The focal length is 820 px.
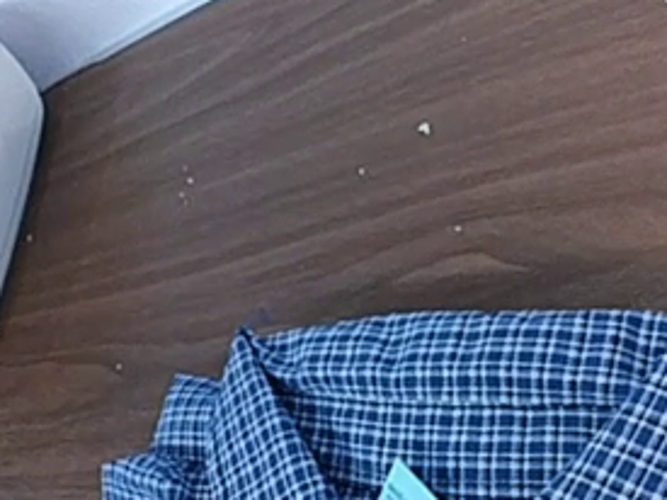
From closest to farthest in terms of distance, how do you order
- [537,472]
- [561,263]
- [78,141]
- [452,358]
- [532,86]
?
1. [537,472]
2. [452,358]
3. [561,263]
4. [532,86]
5. [78,141]

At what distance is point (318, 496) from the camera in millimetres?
229

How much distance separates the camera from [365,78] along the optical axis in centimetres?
37.1

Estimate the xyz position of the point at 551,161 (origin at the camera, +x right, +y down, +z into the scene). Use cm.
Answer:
(7.8, -3.3, 28.9)

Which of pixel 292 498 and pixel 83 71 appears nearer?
pixel 292 498

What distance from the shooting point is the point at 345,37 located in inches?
15.53

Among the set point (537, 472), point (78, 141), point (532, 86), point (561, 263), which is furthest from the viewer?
point (78, 141)

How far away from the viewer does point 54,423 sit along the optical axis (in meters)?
0.397

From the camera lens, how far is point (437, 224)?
30.8 centimetres

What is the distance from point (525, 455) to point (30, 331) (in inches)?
12.80

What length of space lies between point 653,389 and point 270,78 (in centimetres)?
27.7

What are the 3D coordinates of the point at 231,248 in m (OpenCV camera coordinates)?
(-0.046, -0.001, 0.371)

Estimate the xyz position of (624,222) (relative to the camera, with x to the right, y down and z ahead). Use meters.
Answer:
(0.096, -0.010, 0.262)

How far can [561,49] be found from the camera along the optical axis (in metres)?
0.311

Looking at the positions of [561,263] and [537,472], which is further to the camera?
[561,263]

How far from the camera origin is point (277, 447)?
0.245 meters

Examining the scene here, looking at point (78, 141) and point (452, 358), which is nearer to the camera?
point (452, 358)

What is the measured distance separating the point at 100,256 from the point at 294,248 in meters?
0.140

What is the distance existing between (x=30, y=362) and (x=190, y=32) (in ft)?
0.710

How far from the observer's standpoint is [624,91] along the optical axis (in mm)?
285

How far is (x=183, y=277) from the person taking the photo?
1.256ft

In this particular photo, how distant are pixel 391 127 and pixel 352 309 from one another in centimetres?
8.3

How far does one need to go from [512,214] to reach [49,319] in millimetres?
272
